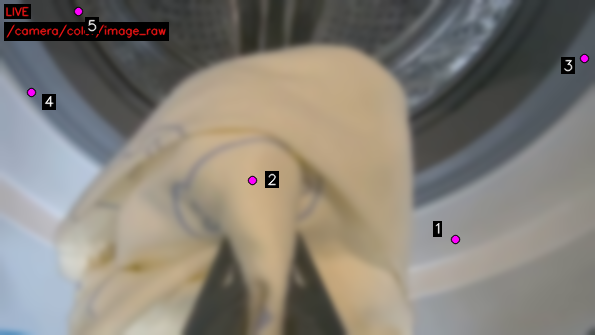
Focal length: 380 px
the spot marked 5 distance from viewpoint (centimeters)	22.1
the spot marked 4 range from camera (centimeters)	20.6
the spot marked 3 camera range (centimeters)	20.3
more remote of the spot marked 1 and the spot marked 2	spot marked 1
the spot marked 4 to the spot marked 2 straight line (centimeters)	18.9
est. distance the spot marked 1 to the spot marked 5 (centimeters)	29.5
